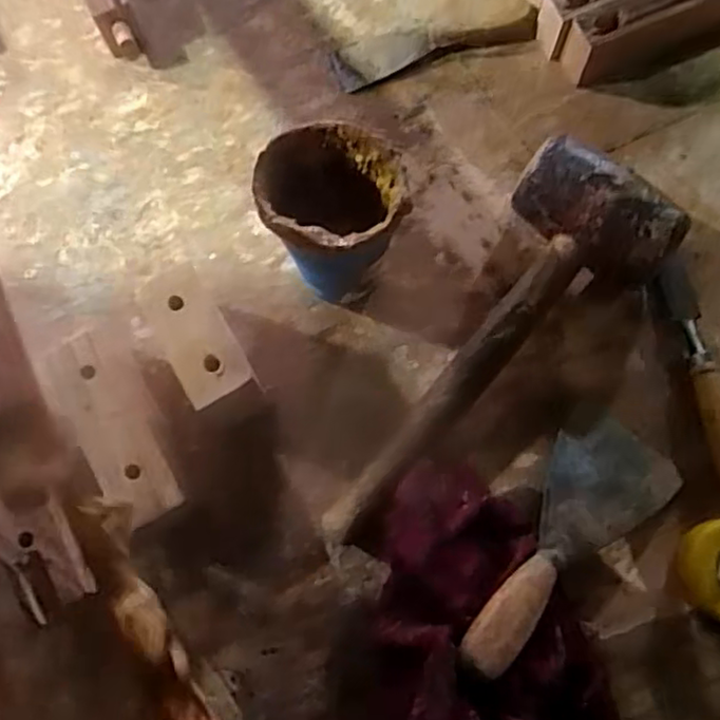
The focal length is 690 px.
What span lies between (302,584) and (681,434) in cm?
27.7

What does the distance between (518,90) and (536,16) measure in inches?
2.30

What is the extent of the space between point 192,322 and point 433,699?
25.2 centimetres

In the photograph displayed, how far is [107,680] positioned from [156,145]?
388mm

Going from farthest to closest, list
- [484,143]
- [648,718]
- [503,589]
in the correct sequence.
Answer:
1. [484,143]
2. [648,718]
3. [503,589]

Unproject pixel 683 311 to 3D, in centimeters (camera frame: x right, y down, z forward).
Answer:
(23.1, -3.4, 49.6)

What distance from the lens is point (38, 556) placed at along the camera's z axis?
0.415m

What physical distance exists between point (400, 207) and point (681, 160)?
0.913 ft

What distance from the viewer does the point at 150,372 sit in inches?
19.79

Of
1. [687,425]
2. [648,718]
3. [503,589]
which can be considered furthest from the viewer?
[687,425]

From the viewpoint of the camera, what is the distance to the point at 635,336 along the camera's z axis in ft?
1.647

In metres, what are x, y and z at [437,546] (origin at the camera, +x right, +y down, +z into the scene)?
(0.045, 0.109, 0.406)

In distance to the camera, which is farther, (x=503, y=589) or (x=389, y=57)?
(x=389, y=57)

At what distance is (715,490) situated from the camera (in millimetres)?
456

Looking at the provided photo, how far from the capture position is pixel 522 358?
0.498m

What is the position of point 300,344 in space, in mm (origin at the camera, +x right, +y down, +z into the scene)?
(-44, -11, 508)

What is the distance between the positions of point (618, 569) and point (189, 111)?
46.5 cm

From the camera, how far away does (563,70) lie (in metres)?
0.556

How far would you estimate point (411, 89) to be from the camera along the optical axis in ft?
1.819

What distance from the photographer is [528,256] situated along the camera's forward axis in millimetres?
519

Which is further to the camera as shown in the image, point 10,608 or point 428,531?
point 10,608

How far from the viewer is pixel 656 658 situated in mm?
442
